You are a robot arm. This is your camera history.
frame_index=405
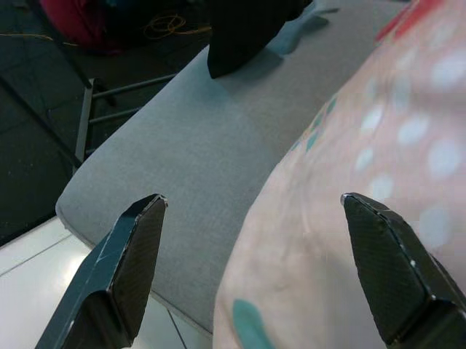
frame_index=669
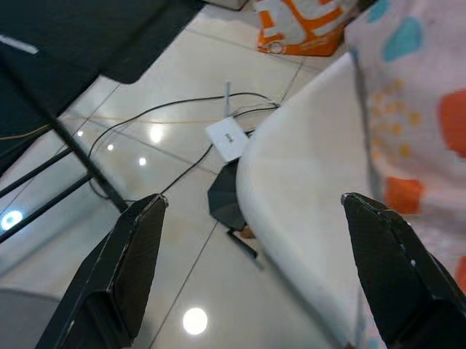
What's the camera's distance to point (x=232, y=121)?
97.9 centimetres

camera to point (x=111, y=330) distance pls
7.1 centimetres

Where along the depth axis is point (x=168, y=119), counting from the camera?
101.2 centimetres

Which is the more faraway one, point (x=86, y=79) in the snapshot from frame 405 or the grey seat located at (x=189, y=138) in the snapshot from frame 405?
point (x=86, y=79) in the snapshot from frame 405

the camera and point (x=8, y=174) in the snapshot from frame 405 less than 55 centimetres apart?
no

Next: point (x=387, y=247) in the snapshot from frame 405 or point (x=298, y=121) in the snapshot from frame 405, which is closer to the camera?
point (x=387, y=247) in the snapshot from frame 405

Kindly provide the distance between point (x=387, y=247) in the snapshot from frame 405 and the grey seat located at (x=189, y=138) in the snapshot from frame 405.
30.5 centimetres

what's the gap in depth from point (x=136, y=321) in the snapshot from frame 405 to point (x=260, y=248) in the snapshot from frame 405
15.8 centimetres

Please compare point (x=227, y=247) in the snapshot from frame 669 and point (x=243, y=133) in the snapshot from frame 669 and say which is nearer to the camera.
point (x=227, y=247) in the snapshot from frame 669

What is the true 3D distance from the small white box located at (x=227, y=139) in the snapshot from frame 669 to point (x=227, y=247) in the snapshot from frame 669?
33.4 centimetres

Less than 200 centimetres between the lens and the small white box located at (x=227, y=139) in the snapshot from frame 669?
yes

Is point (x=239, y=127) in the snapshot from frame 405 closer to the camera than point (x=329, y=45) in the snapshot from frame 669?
yes

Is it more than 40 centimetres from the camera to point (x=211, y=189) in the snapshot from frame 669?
yes

